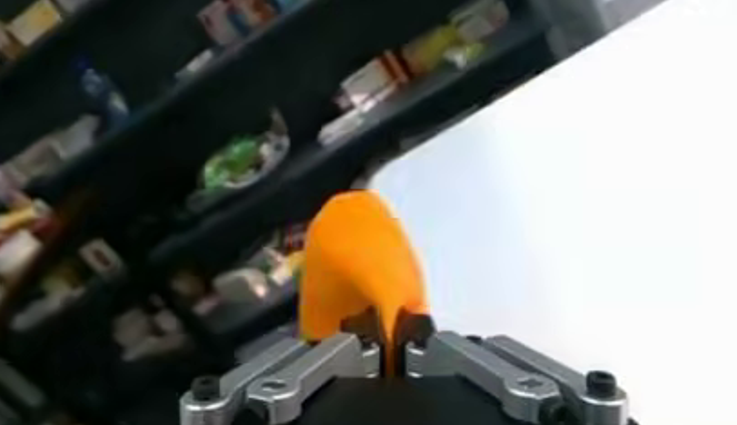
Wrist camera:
**Question:** For the point at x=111, y=395 and the point at x=267, y=180, how much farther from the camera is the first? Answer in centimeters. Answer in JSON.
**Answer:** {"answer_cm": 32}

**Question:** What's the distance from my viewpoint to the point at x=86, y=124? Answer in centimeters. Answer in JSON.
**Answer:** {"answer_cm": 177}

**Question:** depth check: the point at x=650, y=424 vs the point at x=135, y=173, which is farther
Answer in JSON.
**Answer:** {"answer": "point at x=135, y=173"}

**Question:** Work out how far the point at x=636, y=40 is from the camera's viewpoint. Answer in centimeters. Answer in JSON.
**Answer:** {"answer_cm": 54}

